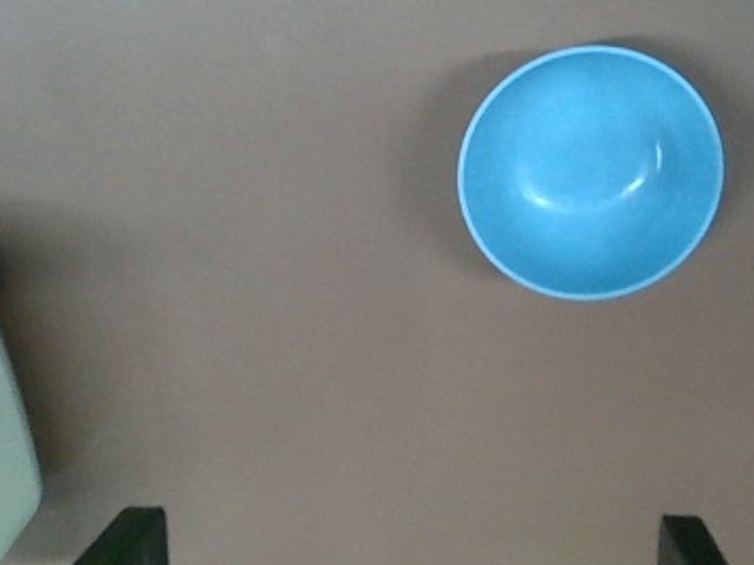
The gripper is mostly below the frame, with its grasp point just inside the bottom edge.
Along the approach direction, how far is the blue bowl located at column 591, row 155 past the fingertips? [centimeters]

30.8 centimetres.

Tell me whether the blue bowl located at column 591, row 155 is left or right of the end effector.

Right.

